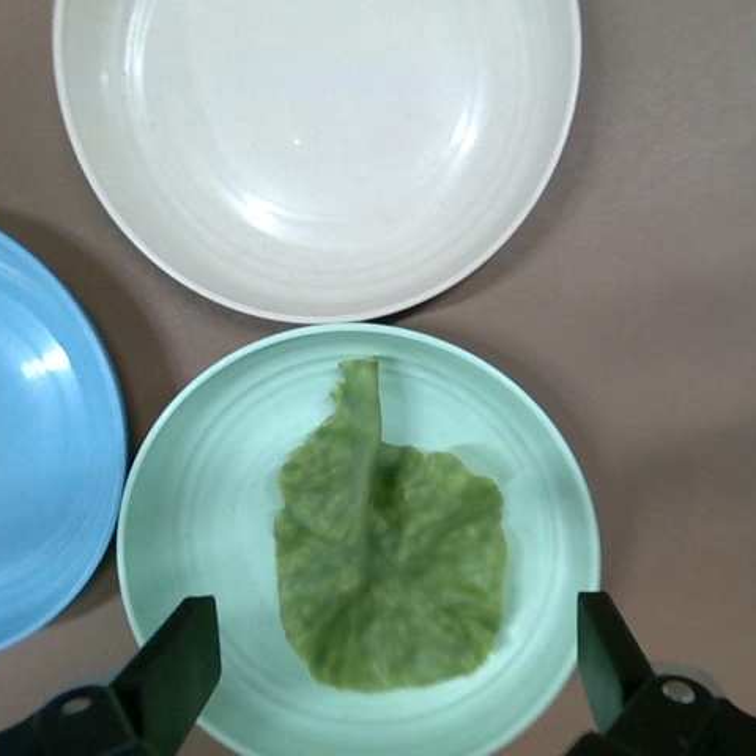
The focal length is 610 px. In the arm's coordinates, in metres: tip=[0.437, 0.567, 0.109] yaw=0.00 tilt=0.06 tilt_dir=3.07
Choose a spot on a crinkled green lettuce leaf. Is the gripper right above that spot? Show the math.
Crinkled green lettuce leaf: pixel (389, 531)
Where the gripper would land: (426, 500)
Gap right in the picture ≈ -0.016 m
Gap up in the picture ≈ -0.014 m
Picture right, in the arm's axes = (cos(yaw), sin(yaw)) = (cos(0.00), sin(0.00)) = (1.000, 0.000)
Picture up, in the arm's axes = (-sin(yaw), cos(yaw)) = (0.000, 1.000)
Move = gap right × picture right + gap up × picture up = -0.016 × (1.000, 0.000) + (-0.014) × (0.000, 1.000) = (-0.016, -0.014) m
New position = tip + move = (0.437, 0.567) + (-0.016, -0.014) = (0.421, 0.553) m
Distance to move = √((-0.016)² + (-0.014)²) = 0.021 m
Lined up (within 0.02 m)? 0.021 ≥ 0.02, so no
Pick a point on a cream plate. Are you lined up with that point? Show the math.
Cream plate: pixel (318, 161)
Where the gripper would land: (426, 500)
Gap right in the picture ≈ -0.043 m
Gap up in the picture ≈ 0.139 m
Picture right, in the arm's axes = (cos(yaw), sin(yaw)) = (cos(0.00), sin(0.00)) = (1.000, 0.000)
Picture up, in the arm's axes = (-sin(yaw), cos(yaw)) = (0.000, 1.000)
Move = gap right × picture right + gap up × picture up = -0.043 × (1.000, 0.000) + 0.139 × (0.000, 1.000) = (-0.043, 0.139) m
New position = tip + move = (0.437, 0.567) + (-0.043, 0.139) = (0.394, 0.706) m
Distance to move = √((-0.043)² + 0.139²) = 0.145 m
Lined up (within 0.02 m)? 0.145 ≥ 0.02, so no
